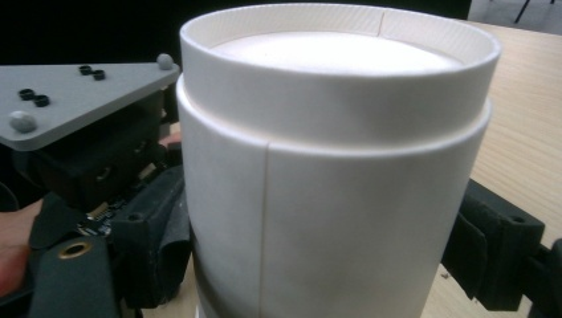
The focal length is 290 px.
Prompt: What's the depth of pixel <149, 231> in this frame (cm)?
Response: 6.4 centimetres.

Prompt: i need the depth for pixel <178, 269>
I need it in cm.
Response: 7.3 centimetres.

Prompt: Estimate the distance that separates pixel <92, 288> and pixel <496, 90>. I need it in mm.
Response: 414 millimetres.

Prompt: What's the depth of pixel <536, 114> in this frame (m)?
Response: 0.288 metres.

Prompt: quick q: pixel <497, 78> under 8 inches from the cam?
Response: Nope.

